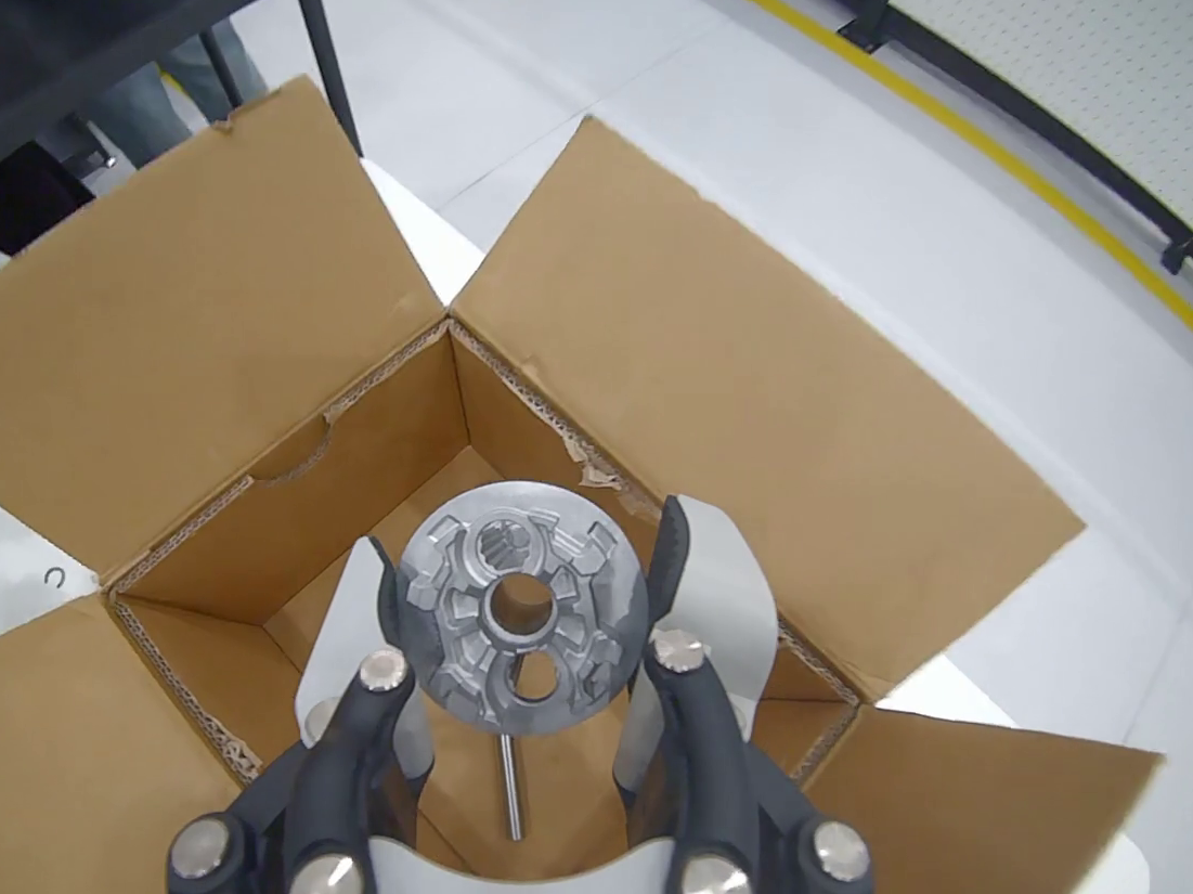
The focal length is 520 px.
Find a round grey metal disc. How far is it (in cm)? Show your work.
Location: (490, 532)
Edge pixels: (514, 482), (532, 733)
Size in the image = √((532 − 514)² + (733 − 482)²) = 252 px
Actual size ≈ 5.4 cm
Distance from the camera = focal length × actual size ÷ size in the image = 520 × 5.4 ÷ 252 = 11.1 cm
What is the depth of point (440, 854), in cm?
35.6
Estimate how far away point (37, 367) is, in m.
0.198
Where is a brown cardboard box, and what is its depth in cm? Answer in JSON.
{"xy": [220, 377], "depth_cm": 23.8}
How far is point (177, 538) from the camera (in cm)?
25.7
